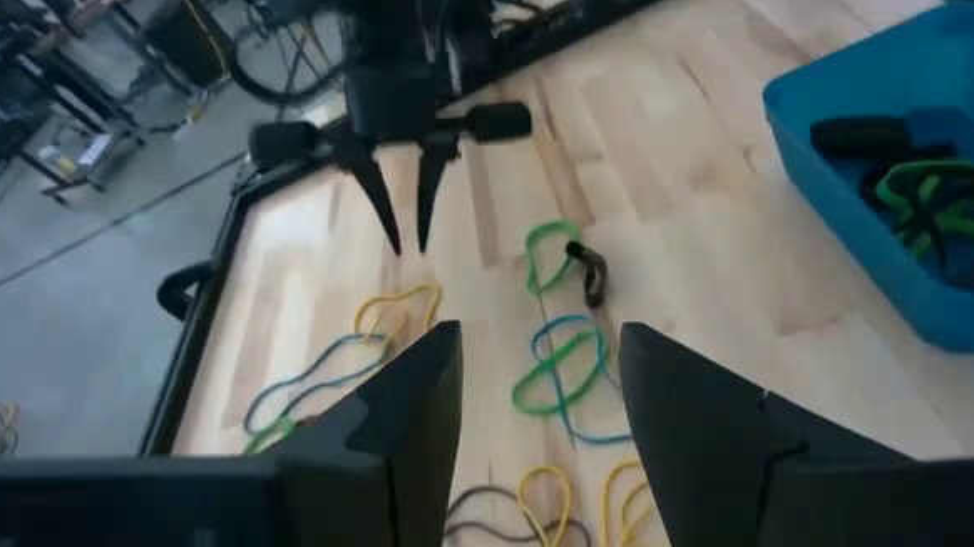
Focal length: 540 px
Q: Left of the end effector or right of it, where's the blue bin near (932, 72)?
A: Right.
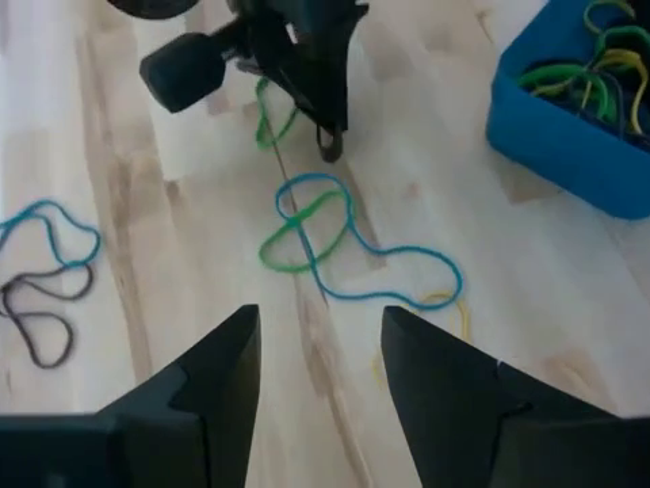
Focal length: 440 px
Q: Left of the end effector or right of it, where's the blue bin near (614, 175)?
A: Right.
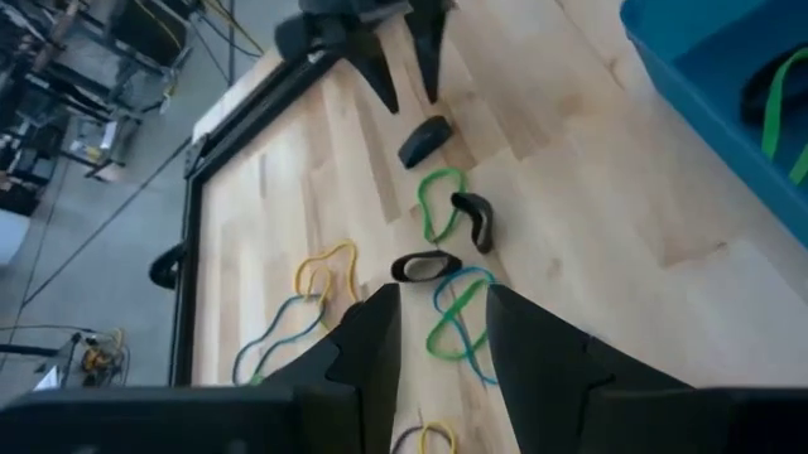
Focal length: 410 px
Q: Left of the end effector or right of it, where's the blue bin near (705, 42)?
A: Right.
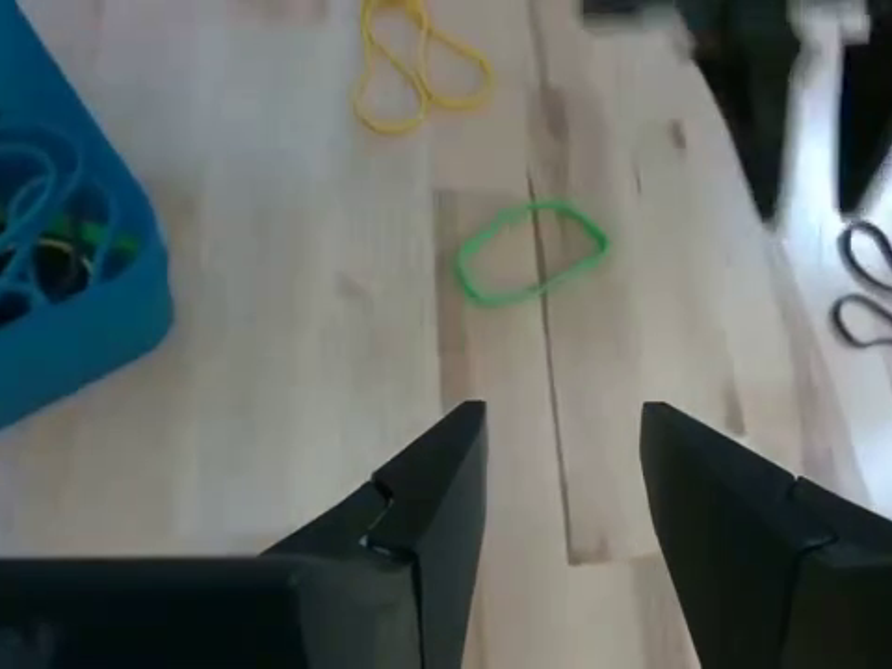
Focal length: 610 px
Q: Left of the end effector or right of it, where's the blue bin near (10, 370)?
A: Left.
